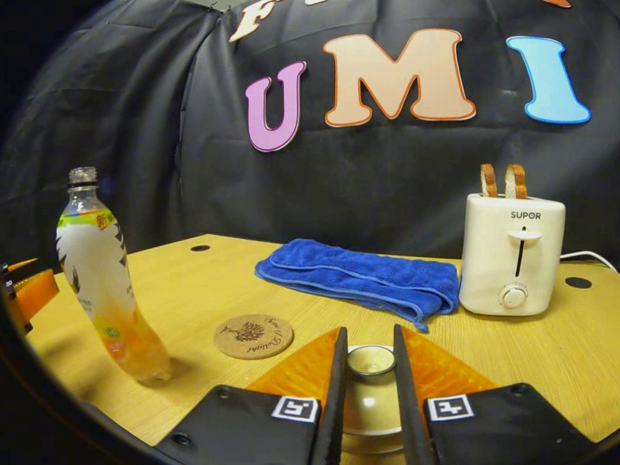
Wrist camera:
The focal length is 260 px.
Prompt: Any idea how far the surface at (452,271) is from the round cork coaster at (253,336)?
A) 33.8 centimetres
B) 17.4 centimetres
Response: A) 33.8 centimetres

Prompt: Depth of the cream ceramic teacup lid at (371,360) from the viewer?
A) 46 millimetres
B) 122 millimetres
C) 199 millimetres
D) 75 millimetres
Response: B) 122 millimetres

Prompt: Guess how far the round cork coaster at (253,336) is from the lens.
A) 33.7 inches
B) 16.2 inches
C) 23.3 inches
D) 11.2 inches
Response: D) 11.2 inches

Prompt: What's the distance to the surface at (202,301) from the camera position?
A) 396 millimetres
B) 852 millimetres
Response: A) 396 millimetres

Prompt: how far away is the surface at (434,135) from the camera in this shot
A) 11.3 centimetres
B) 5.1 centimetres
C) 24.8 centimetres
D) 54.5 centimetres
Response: D) 54.5 centimetres

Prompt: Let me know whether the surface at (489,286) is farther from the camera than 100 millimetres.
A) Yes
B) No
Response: A) Yes

